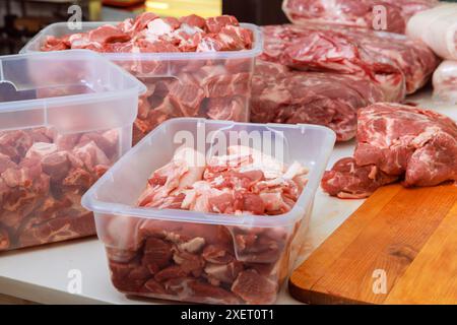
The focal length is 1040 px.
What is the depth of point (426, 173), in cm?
188.6
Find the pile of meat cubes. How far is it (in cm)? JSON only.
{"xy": [182, 73], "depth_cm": 188.1}
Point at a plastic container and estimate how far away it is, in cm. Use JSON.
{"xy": [215, 232], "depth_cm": 143.0}
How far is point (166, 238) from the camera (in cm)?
144.2
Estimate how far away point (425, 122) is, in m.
1.95
